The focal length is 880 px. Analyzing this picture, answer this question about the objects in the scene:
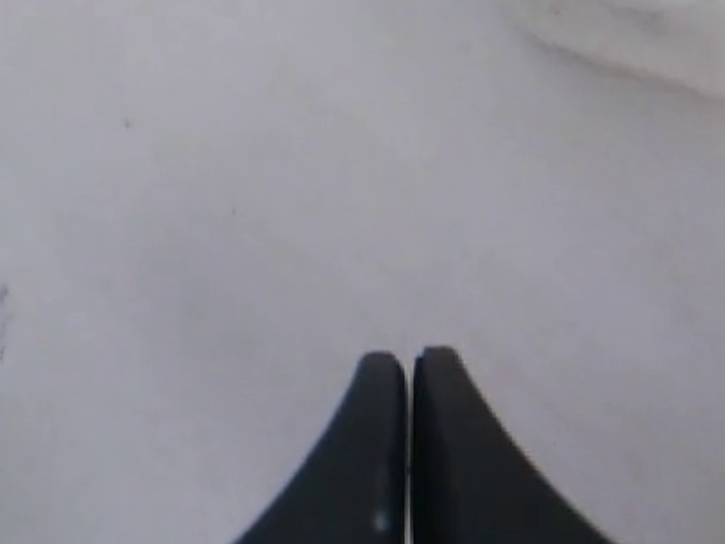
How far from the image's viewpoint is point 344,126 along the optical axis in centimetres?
42.4

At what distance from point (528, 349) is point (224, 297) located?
0.148 meters

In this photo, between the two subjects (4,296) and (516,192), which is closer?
(516,192)

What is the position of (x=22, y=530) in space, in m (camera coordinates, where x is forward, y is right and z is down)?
(0.436, -0.157, 0.118)

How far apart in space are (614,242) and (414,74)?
0.415ft

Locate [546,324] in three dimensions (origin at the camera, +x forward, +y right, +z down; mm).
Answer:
(368, 77, 22)

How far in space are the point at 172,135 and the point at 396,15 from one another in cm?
13.3

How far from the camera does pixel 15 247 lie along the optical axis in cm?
48.1

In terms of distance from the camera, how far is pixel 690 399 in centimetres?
34.1

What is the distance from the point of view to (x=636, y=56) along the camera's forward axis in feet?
1.147

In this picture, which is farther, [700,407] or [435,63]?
[435,63]

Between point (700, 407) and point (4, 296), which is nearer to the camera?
point (700, 407)

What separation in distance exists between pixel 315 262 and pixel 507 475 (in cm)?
32.9

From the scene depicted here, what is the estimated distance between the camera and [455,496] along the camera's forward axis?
0.083 m

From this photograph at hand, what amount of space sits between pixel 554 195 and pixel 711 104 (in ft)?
0.249

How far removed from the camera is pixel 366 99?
423 mm

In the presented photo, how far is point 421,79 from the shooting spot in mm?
414

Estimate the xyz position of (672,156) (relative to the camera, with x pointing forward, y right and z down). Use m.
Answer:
(0.363, 0.130, -0.048)

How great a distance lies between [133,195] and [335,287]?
127mm

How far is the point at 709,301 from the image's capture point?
346 mm

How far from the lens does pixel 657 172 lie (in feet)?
1.194
